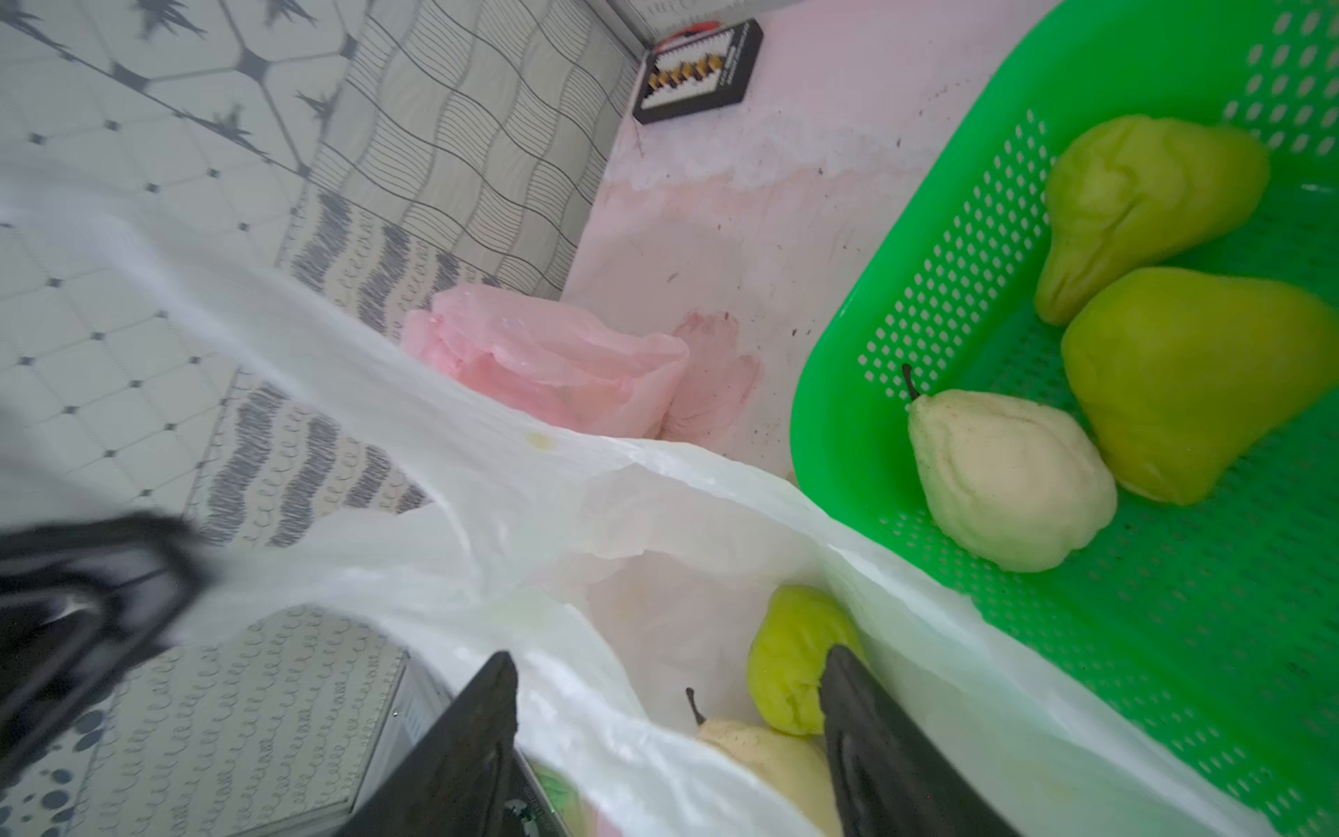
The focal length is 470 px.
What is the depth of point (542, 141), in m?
0.57
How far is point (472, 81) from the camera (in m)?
0.50
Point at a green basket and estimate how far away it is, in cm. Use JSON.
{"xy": [1188, 617], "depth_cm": 20.0}
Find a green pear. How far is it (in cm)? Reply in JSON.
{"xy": [1197, 356], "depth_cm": 16.8}
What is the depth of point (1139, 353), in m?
0.18
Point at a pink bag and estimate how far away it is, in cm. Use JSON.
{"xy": [527, 350], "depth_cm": 32.2}
